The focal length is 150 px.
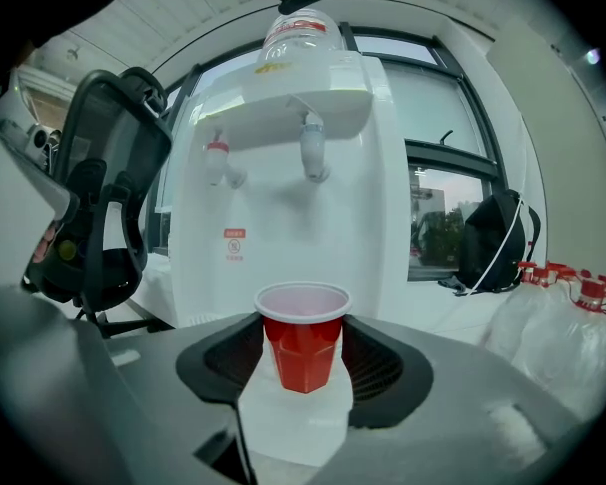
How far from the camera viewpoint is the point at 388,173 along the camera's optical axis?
0.410ft

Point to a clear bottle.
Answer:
(302,36)

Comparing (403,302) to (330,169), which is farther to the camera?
(330,169)

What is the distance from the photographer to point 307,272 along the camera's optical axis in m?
0.17

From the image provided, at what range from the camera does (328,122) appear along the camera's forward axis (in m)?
0.15

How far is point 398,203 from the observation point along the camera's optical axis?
0.409 ft

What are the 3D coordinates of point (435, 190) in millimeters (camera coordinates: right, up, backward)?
(755, 299, -678)

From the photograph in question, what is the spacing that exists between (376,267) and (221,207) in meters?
0.20

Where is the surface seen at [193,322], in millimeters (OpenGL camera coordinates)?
(-156, -113, -173)

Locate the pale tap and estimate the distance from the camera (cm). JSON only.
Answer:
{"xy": [314, 146], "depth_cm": 11.6}

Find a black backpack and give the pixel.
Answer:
(497, 241)

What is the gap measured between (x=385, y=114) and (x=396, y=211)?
10.6 centimetres

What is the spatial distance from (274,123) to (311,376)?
0.846 ft

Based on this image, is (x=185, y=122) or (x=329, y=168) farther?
(x=185, y=122)

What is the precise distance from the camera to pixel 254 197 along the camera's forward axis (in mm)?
180

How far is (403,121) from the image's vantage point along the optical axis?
0.62 meters

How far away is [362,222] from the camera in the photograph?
15.4cm

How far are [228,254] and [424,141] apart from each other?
1.00 meters

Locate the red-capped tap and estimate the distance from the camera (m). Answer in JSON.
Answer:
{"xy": [216, 156], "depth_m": 0.135}

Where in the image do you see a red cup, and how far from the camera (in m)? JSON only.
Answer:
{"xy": [304, 337], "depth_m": 0.077}

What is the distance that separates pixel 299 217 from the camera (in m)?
0.17
